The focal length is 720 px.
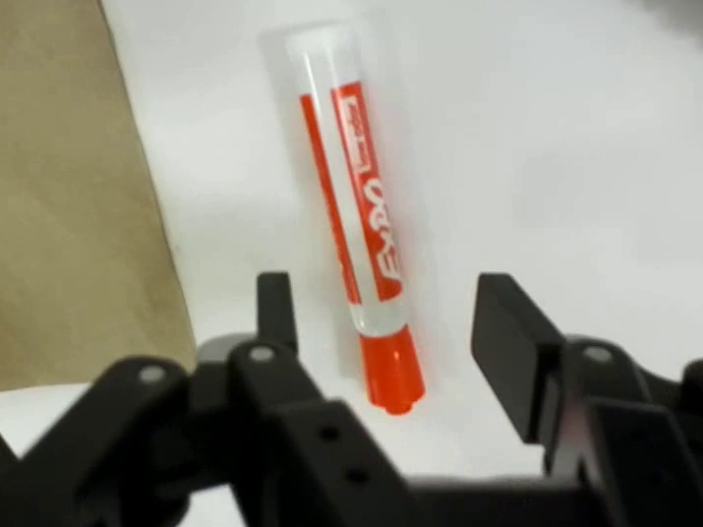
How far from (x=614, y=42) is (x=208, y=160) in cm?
11.7

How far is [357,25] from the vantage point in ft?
0.65

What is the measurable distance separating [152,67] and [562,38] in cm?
11.8

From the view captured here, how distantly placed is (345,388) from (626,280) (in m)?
0.09

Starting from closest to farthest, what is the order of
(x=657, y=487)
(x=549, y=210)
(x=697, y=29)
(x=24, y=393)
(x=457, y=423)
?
(x=657, y=487) < (x=697, y=29) < (x=549, y=210) < (x=457, y=423) < (x=24, y=393)

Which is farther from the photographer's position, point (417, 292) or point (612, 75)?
point (417, 292)

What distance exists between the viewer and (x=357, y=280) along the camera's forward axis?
21.4 centimetres

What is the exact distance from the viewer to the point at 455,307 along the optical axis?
0.22 m

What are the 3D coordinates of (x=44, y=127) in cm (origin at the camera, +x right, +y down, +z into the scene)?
(-10.5, -4.7, 23.4)

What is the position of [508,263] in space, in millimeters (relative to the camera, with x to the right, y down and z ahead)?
(43, 0, 210)

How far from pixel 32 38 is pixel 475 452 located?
0.640 ft

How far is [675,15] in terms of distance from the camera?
0.585 feet

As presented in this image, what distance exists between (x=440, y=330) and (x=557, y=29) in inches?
3.55

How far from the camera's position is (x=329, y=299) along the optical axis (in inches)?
9.04

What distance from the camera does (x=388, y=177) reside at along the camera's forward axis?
0.21 meters

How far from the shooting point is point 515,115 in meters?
0.20

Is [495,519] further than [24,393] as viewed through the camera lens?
No

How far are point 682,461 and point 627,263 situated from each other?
4.35 inches

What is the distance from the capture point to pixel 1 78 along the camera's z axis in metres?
0.23

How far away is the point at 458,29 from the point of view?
0.627 ft

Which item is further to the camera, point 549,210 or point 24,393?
point 24,393

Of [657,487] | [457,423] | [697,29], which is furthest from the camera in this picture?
[457,423]

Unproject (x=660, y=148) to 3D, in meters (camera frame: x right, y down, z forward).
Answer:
(0.075, -0.029, 0.190)
